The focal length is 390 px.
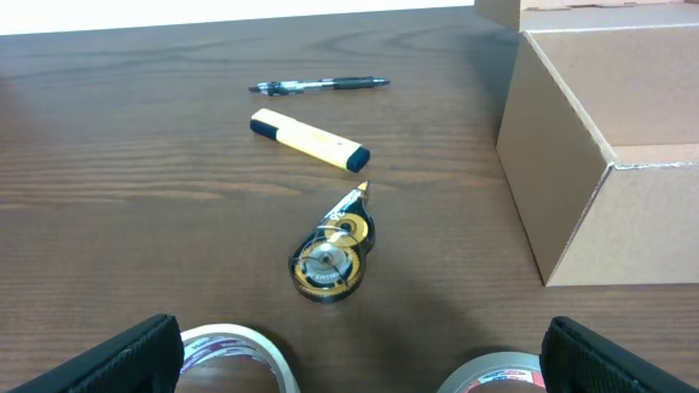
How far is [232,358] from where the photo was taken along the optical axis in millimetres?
219

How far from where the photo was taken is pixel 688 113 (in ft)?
0.956

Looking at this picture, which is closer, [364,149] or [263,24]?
[364,149]

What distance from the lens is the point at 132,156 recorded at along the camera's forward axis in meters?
0.354

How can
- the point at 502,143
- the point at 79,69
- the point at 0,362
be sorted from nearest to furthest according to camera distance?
the point at 0,362
the point at 502,143
the point at 79,69

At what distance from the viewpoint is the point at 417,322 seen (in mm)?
225

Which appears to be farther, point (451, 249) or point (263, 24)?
point (263, 24)

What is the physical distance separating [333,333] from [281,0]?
0.478m

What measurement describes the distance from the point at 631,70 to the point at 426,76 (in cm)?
18.9

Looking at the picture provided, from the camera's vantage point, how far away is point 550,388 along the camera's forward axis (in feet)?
0.298

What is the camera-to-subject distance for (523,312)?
224mm

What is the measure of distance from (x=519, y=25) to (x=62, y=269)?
35.9 cm

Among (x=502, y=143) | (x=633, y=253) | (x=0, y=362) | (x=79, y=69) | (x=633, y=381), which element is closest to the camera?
(x=633, y=381)

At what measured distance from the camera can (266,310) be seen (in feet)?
0.782

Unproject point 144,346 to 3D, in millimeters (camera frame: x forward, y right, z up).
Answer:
(81, -42, -31)

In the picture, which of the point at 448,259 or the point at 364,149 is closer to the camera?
the point at 448,259

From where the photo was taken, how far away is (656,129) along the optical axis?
30.3 cm

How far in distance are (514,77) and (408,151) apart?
9.9 cm

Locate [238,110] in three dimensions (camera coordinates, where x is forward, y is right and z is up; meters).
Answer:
(0.392, -0.109, 0.085)

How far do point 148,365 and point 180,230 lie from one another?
8.69 inches

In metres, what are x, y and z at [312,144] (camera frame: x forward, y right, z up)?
(0.328, -0.030, 0.043)

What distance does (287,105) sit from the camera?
393mm

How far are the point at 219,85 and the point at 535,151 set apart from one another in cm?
33.2
